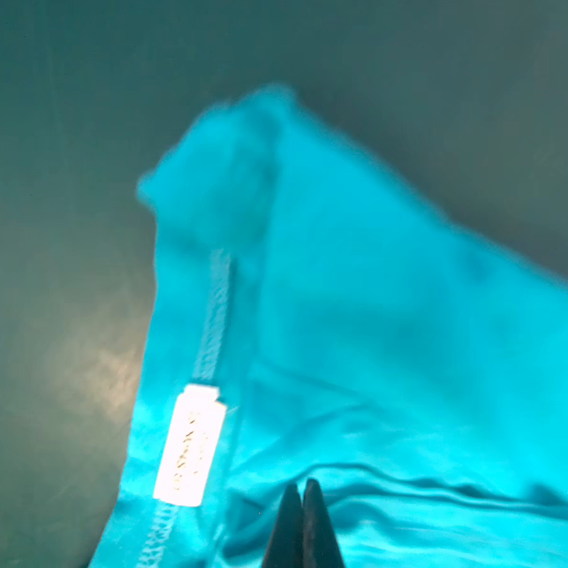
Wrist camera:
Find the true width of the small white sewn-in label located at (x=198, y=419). 1.7 cm
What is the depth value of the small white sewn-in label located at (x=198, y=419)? 11.0 cm
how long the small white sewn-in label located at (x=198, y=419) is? 4.6 cm
